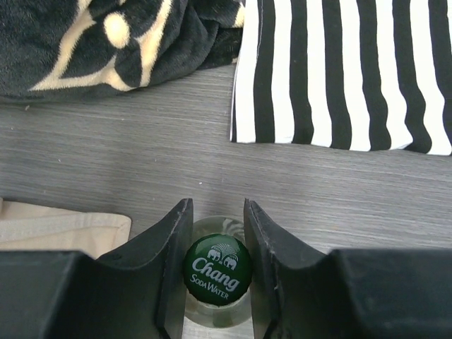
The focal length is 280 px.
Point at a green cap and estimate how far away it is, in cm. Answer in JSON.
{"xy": [217, 263], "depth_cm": 9.5}
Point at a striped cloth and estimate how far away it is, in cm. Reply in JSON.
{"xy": [344, 74], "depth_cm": 28.9}
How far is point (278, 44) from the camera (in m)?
0.294
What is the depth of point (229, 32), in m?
0.295
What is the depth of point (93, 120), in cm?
30.0
